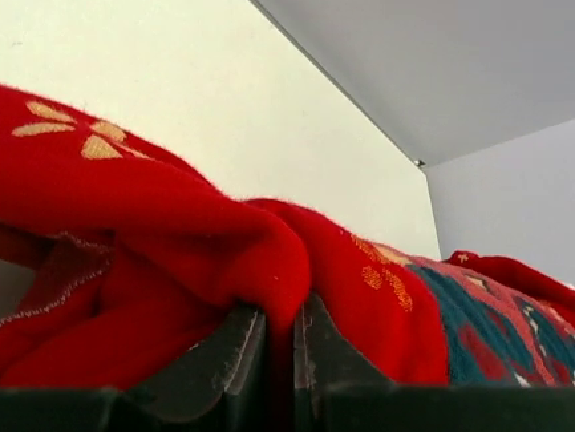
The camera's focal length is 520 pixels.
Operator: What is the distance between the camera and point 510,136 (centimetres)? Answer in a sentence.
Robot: From the look of it, point 510,136 is 91.8 centimeters from the camera.
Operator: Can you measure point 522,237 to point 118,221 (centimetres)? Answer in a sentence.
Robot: The direct distance between point 522,237 and point 118,221 works out to 86.6 centimeters.
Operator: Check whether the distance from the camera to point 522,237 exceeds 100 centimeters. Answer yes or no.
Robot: no
